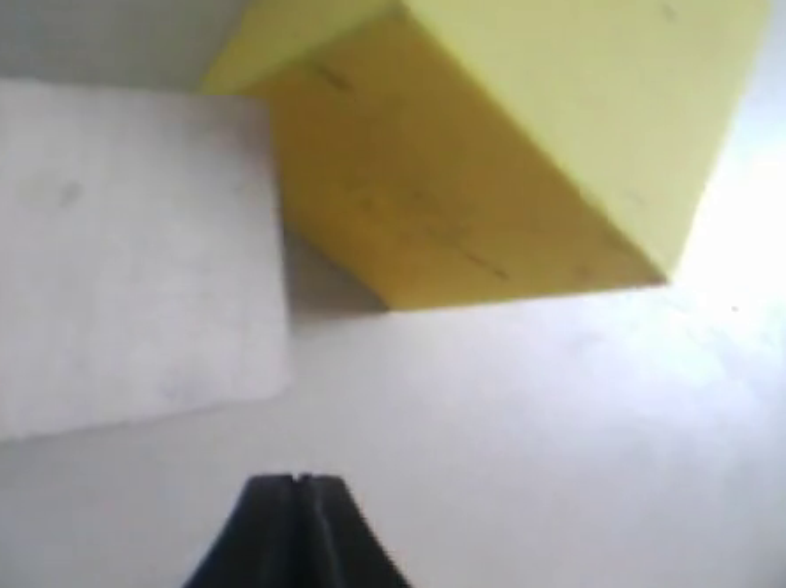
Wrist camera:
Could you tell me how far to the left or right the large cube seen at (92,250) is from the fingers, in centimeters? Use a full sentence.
The left-right offset of the large cube seen at (92,250) with respect to the end effector is 2.4 cm to the left.

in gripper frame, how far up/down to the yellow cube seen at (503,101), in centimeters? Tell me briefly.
The gripper should go 5.8 cm up.

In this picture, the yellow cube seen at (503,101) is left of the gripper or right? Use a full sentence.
The side of the gripper that the yellow cube seen at (503,101) is on is the right.

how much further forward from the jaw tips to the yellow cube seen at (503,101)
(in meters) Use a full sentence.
To be level with the yellow cube seen at (503,101), the gripper must still advance 0.008 m.

